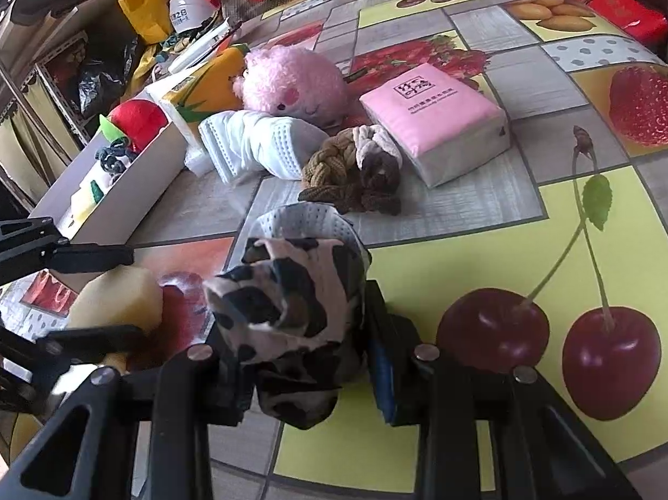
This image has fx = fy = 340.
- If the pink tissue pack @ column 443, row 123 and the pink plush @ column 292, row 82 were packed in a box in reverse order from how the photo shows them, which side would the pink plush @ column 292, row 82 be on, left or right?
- Right.
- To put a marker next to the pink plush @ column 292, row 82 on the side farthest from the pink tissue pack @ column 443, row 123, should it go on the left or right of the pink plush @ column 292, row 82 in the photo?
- Left.
